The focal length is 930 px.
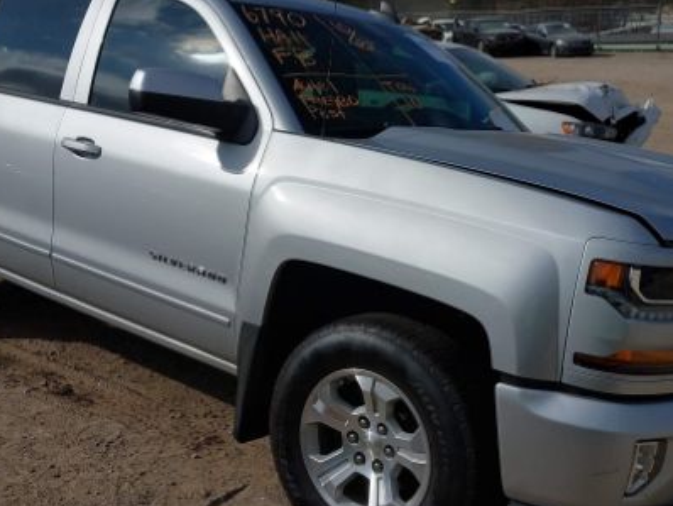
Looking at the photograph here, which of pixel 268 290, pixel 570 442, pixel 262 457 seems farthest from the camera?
pixel 262 457

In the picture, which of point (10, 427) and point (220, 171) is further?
point (10, 427)

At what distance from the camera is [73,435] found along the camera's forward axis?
3.94m

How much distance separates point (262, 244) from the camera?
10.3ft

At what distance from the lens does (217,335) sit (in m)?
3.43

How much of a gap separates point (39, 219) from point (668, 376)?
2723 mm

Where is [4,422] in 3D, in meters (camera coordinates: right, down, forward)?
(-1.45, 0.74, 4.05)

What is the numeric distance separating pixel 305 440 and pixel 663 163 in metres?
1.64

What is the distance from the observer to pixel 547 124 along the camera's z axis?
7991 mm

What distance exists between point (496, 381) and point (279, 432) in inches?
32.8

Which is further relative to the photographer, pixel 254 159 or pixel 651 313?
pixel 254 159

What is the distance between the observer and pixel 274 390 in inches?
126

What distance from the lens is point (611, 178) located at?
116 inches

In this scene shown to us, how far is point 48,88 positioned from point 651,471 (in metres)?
2.97

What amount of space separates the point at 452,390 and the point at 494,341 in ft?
0.70

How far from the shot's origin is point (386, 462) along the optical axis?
2.95m

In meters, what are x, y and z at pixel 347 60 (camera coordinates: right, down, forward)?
(0.04, -0.77, 3.78)

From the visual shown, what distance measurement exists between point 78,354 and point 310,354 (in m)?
2.27

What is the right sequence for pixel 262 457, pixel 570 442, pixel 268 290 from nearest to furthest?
pixel 570 442 → pixel 268 290 → pixel 262 457

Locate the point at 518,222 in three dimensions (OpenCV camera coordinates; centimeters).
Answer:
(51, -8, 261)

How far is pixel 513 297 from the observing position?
8.31 ft

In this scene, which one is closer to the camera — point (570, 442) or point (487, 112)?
point (570, 442)

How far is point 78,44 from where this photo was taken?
4044mm
